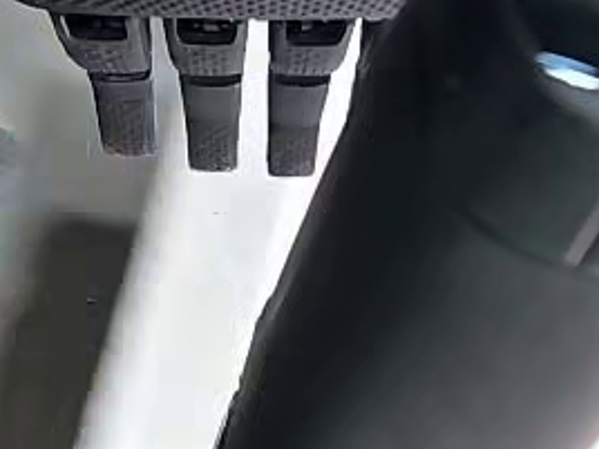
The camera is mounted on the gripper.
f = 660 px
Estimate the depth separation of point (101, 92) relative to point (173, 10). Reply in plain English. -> About 6.1 cm.
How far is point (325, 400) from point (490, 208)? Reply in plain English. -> It's about 2.4 cm.
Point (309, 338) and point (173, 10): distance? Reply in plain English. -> Estimated: 4.8 cm.
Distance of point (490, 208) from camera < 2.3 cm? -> No
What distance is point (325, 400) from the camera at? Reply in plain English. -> About 6.2 cm.
